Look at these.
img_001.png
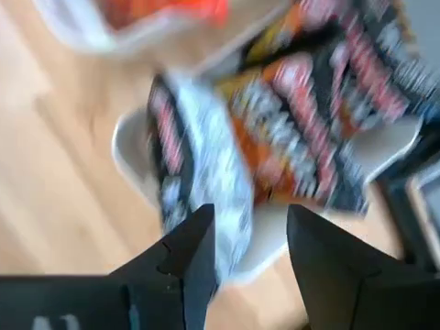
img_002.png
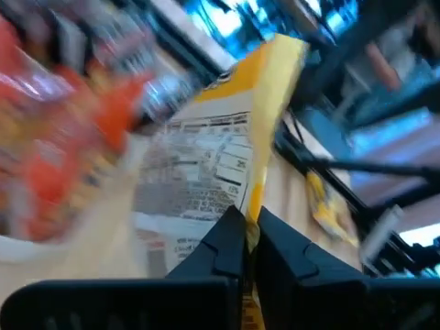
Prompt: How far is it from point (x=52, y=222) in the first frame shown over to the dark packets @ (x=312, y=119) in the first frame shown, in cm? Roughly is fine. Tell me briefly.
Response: Looks like 23 cm.

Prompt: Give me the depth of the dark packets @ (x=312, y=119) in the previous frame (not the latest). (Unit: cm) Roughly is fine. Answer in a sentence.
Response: The dark packets @ (x=312, y=119) in the previous frame (not the latest) sits about 20 cm away.

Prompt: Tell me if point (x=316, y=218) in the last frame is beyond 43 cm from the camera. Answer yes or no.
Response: yes

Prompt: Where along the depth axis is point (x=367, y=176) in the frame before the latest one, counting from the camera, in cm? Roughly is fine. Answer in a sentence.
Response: It's about 21 cm away.

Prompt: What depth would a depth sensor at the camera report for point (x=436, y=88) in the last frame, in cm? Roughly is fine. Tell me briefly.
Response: 18 cm from the camera.

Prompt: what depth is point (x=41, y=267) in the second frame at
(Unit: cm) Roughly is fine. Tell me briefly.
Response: 26 cm or so.

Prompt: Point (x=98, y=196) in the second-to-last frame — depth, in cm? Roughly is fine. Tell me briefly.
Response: Somewhere near 26 cm.

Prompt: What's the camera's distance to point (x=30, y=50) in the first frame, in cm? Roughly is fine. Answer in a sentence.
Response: Point (x=30, y=50) in the first frame sits about 24 cm away.

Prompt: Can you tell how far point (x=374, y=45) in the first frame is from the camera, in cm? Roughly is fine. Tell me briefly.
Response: 18 cm from the camera.

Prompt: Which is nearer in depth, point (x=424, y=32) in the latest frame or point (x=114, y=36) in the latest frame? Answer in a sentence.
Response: Point (x=424, y=32) in the latest frame sits closer.

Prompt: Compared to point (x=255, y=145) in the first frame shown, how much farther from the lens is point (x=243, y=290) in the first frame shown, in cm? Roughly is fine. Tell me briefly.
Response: Around 7 cm, I think.

